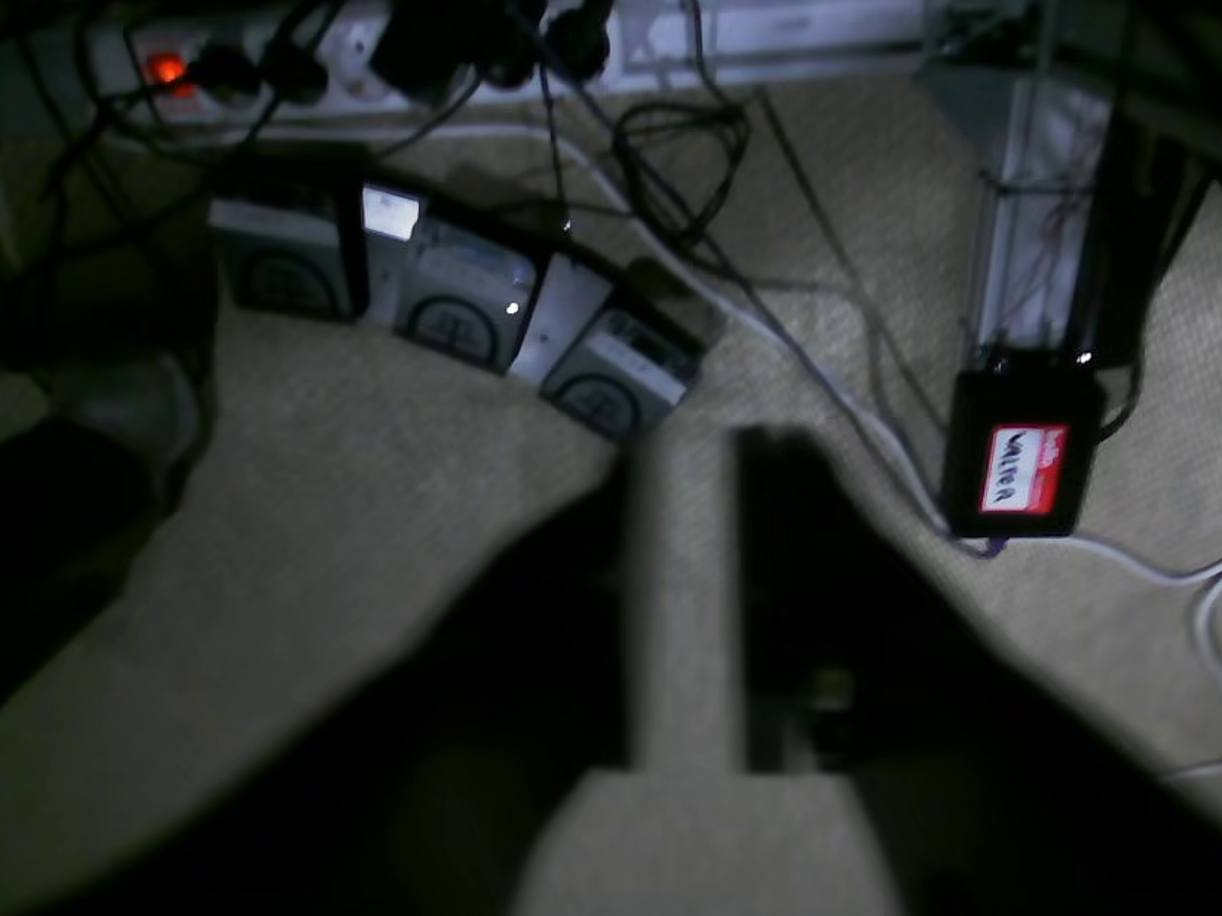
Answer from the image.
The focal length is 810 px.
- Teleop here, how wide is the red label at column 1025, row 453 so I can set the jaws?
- Roughly 57mm.
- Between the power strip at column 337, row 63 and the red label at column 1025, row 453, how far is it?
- Roughly 506mm.
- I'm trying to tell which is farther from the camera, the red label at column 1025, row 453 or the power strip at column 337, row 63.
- The red label.
